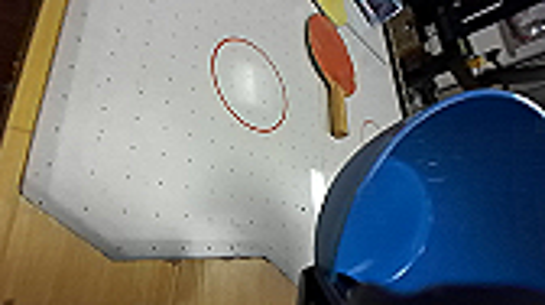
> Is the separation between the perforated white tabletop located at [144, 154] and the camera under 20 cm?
no
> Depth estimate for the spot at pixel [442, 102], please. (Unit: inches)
5.1 in
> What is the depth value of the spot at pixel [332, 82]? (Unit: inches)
19.8 in
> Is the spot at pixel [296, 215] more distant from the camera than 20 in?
no
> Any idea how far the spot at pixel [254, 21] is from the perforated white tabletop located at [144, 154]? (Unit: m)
0.259 m
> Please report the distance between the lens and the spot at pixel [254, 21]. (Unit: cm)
40.8 cm
